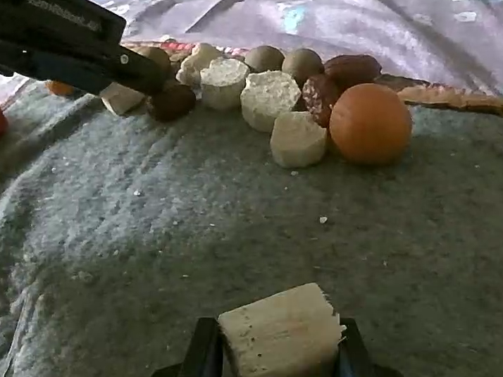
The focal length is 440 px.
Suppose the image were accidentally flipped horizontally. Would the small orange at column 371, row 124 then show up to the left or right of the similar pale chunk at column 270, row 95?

left

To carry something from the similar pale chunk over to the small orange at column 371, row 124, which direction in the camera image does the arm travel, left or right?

right

